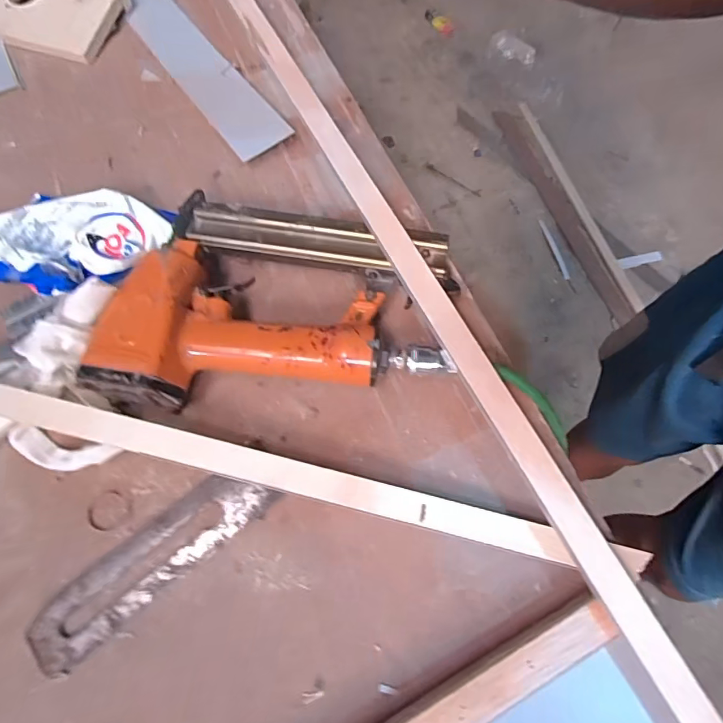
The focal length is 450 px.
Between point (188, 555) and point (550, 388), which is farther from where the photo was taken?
point (550, 388)

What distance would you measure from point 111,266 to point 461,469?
1.038ft

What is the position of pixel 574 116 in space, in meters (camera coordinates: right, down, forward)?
(0.820, -0.944, 1.723)

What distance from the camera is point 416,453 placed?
12.52 inches

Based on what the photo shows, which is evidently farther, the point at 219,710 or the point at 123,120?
the point at 123,120

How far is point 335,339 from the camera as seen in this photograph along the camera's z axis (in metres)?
0.30

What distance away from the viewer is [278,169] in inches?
16.18

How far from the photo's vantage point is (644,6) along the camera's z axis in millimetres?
276

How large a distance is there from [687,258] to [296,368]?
1487 millimetres

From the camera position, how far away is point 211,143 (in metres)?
0.42

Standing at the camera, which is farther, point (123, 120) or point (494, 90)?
point (494, 90)

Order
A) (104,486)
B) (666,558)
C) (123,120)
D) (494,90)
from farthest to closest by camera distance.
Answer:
1. (494,90)
2. (666,558)
3. (123,120)
4. (104,486)

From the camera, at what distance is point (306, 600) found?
28.6cm

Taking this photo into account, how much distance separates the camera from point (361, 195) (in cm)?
34.6

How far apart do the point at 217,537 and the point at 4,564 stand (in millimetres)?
140

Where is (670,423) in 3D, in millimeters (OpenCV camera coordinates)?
(365, 73, 529)

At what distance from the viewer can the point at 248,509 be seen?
0.30 meters

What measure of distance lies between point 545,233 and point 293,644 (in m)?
1.40

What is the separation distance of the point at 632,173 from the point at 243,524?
5.364 feet

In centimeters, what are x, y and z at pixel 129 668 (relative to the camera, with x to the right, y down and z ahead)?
(-14.3, 18.9, 27.6)

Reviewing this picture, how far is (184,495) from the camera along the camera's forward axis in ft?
1.01

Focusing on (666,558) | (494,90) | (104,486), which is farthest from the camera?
(494,90)

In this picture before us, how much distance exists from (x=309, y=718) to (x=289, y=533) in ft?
0.34
